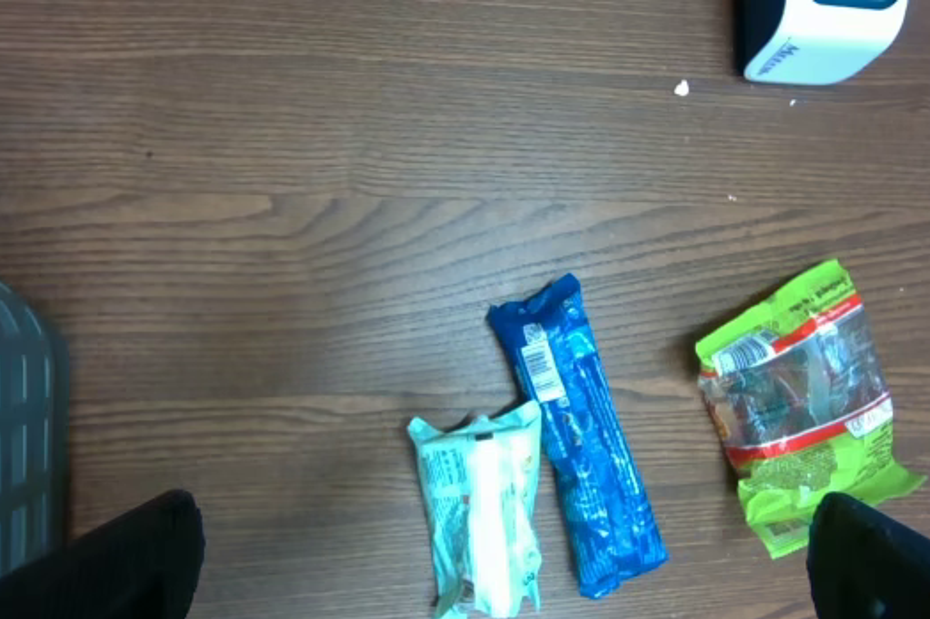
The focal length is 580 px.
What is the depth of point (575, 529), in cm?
35.9
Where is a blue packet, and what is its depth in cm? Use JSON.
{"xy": [540, 325], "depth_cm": 35.4}
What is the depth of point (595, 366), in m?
0.353
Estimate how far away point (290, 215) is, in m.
0.354
